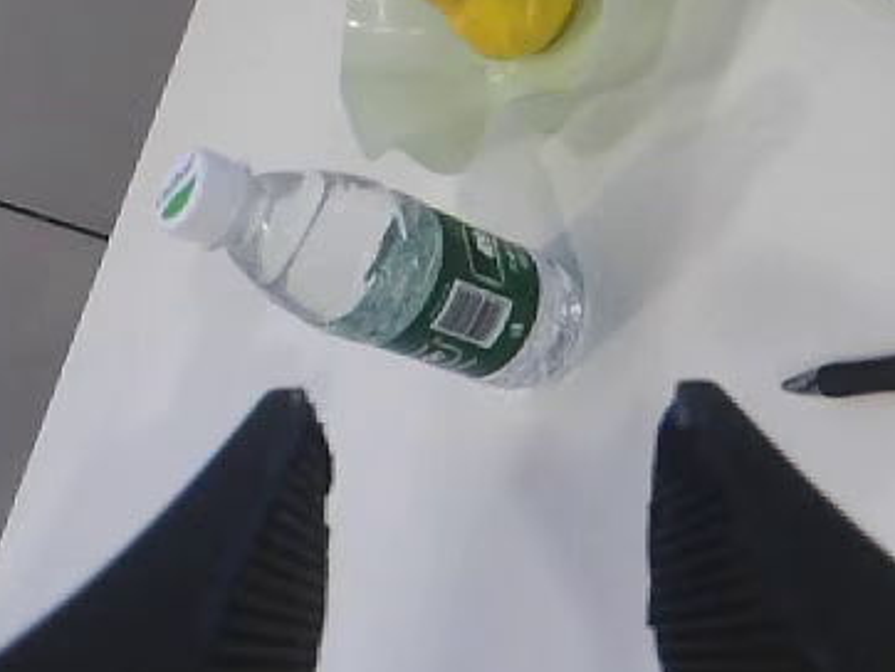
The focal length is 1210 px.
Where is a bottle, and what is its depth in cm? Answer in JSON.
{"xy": [399, 273], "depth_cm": 44.1}
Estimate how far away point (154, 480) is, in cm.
72.6
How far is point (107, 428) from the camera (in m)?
0.798
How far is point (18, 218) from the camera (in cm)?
131.2
